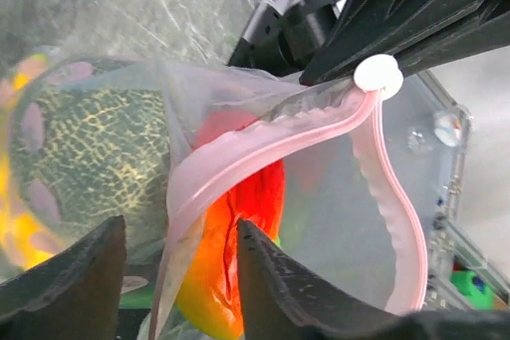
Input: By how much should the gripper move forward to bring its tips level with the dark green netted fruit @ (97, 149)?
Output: Approx. 0.042 m
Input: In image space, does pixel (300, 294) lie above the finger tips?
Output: No
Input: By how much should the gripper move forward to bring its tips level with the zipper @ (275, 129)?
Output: Approx. 0.018 m
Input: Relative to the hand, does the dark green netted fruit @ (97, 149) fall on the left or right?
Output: Left
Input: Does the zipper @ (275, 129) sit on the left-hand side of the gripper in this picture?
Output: No
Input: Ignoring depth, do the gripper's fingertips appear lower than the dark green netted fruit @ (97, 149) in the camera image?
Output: Yes
